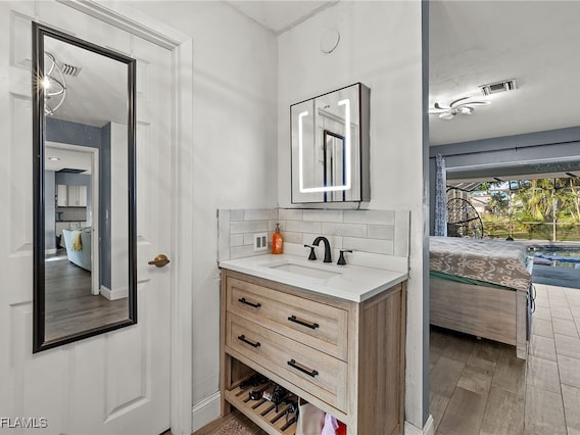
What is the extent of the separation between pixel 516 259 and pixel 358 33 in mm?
2337

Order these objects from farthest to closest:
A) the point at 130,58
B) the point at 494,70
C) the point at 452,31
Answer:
the point at 494,70, the point at 452,31, the point at 130,58

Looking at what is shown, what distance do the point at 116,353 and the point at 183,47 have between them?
5.60ft

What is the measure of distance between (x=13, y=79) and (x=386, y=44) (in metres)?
1.79

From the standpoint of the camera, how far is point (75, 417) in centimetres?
137

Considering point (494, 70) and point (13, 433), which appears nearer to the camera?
point (13, 433)

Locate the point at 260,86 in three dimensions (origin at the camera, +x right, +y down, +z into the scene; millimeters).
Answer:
(-210, -970, 2117)

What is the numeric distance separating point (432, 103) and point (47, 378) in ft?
14.5

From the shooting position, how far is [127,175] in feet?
5.03

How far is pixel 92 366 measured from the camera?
56.1 inches

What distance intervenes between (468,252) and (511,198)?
4.62m

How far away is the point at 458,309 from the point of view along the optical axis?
2.78 m

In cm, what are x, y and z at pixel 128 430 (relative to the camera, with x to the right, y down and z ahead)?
(-84, 112, 153)

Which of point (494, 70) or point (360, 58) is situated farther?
point (494, 70)

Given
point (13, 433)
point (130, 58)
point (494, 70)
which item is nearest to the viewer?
point (13, 433)

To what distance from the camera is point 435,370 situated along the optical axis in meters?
2.27

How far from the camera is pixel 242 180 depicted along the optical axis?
199 centimetres

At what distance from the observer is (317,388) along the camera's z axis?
1306 millimetres

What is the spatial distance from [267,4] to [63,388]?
2428mm

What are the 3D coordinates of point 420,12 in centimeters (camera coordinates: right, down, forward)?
(70, -110, 149)

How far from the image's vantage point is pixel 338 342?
4.01 ft

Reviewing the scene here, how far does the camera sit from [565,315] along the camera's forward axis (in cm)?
341
